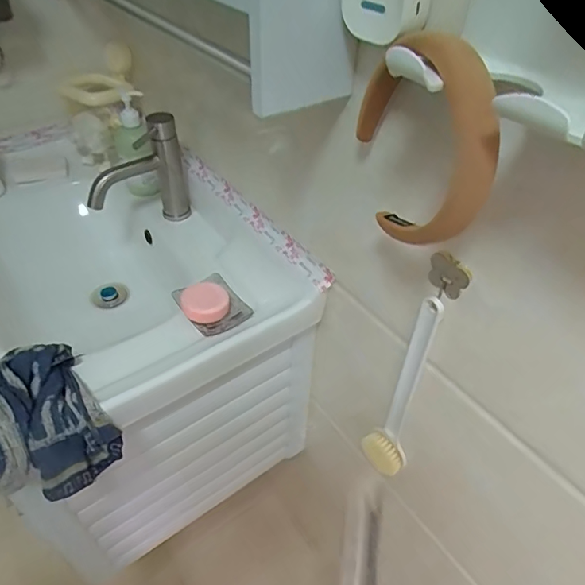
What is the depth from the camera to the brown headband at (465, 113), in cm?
37.3
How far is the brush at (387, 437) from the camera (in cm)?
57.7
